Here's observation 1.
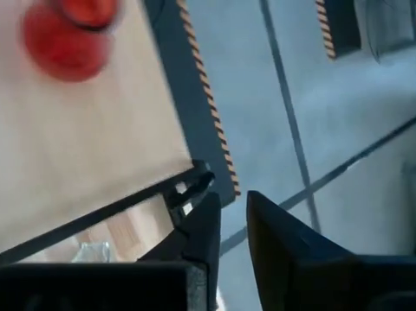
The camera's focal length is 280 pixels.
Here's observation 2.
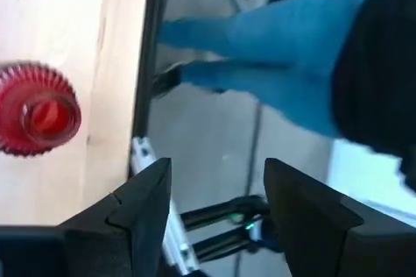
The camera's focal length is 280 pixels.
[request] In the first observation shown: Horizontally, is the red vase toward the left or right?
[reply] Left.
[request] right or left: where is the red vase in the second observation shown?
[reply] Left.
